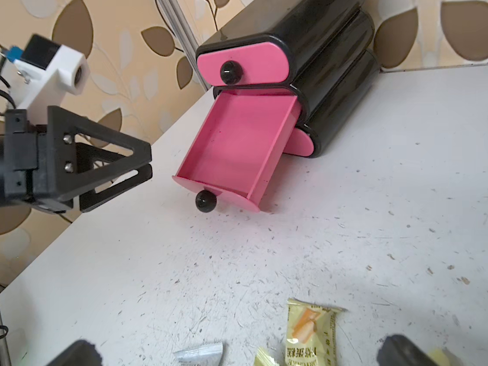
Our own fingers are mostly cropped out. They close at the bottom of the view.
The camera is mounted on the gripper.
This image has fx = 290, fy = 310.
Could you tell me how far to the left or right the yellow packet near 311,320 is from the fingers (millimetres)? Roughly is fine.
72 mm to the right
Figure out if the end effector must move up or down in its own image frame to point at the white packet near 198,360.
Down
How far do the fingertips need to slide left or right to match up with the white packet near 198,360 (millimetres)? Roughly is fine.
37 mm to the left
Report the depth value at the white packet near 198,360. Use millimetres. Roughly is fine.
About 311 mm
Would a 100 mm advance of the TCP along its approach vector fall short of the yellow packet near 311,320? Reply YES or NO.
YES
